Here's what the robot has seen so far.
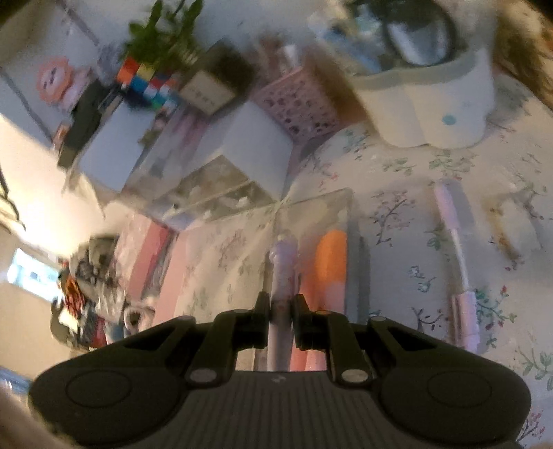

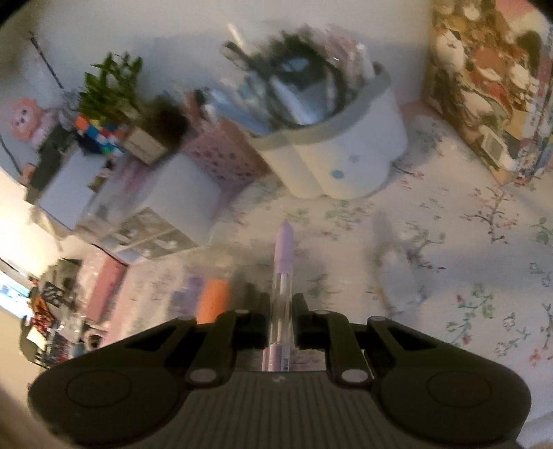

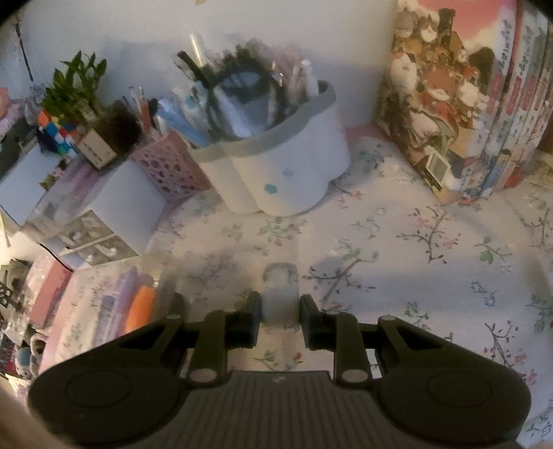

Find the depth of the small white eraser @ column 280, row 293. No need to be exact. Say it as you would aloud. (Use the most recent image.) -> five inches
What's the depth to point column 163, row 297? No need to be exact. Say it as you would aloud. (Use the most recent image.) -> eight inches
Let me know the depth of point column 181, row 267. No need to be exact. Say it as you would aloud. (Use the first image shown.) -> fifteen inches
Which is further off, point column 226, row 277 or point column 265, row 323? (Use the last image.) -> point column 226, row 277
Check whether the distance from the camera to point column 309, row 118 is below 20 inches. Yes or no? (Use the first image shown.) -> yes
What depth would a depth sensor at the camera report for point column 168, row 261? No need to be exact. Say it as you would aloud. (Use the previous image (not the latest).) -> fourteen inches
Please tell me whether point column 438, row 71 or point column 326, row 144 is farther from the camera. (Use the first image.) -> point column 326, row 144
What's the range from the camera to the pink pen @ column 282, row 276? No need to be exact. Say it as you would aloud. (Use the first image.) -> five inches
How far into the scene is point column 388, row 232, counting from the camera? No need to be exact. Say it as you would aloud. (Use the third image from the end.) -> eight inches
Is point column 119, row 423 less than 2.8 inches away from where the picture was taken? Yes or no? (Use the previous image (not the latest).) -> yes
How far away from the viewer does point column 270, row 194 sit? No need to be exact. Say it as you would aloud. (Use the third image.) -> nine inches
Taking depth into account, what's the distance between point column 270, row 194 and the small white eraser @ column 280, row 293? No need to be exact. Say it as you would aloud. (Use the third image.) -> four inches
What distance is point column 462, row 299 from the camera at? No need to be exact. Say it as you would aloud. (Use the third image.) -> five inches
